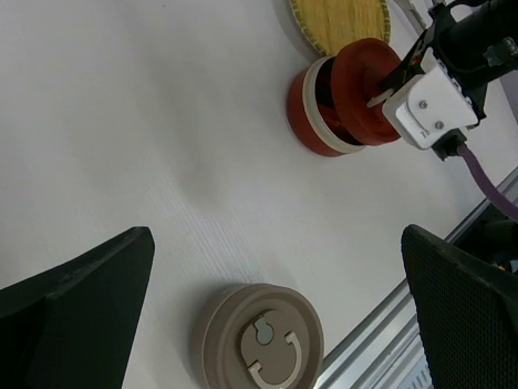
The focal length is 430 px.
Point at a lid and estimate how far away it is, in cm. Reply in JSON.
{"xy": [258, 352], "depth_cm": 37.1}
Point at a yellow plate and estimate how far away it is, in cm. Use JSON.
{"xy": [337, 0], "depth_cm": 57.9}
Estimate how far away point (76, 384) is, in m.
0.10
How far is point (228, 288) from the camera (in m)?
0.43
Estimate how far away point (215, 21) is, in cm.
47.6
